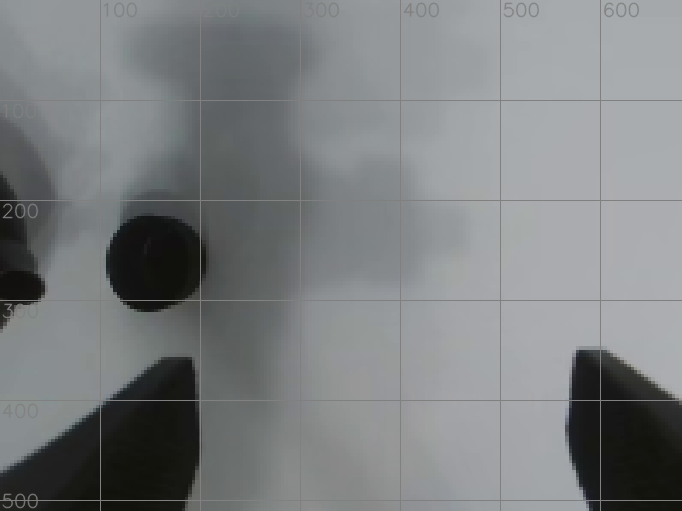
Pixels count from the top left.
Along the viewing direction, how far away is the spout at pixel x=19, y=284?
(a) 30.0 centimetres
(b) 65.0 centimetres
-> a
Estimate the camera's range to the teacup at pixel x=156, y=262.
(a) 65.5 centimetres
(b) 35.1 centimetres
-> b
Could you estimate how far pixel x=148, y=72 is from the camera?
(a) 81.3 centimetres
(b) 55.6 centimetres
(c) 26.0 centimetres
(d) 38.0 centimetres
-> d
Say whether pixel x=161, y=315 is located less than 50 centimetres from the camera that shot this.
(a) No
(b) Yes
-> b
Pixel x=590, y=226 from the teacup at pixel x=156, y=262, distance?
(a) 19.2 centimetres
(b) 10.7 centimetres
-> a
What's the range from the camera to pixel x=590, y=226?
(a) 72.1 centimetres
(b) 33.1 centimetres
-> b
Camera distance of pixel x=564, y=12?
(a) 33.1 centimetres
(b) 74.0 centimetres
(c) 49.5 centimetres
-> a
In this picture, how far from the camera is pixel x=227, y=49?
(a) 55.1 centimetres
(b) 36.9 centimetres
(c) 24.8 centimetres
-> b
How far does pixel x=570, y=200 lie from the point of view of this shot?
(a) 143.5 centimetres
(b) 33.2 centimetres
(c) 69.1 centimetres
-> b
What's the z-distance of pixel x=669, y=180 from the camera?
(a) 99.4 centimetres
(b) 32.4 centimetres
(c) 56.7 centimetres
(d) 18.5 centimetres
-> b
